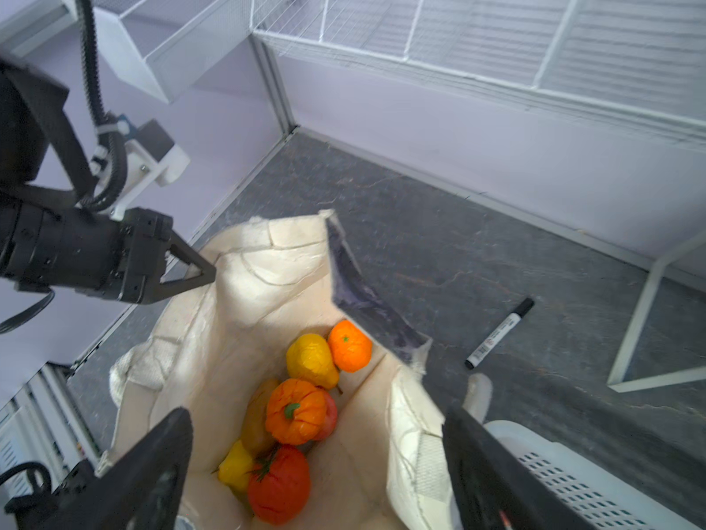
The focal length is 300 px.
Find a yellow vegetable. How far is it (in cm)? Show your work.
Position in the image: (310, 363)
Opposite edges: (288, 372), (332, 356)
Size in pixels = √((332 - 288)² + (372 - 356)²) = 47 px
Physical size ≈ 6.4 cm
Distance = focal length × physical size / size in pixels = 300 × 6.4 / 47 = 40.9 cm
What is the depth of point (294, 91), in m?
0.701
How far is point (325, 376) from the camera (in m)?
0.410
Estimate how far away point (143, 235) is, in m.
0.224
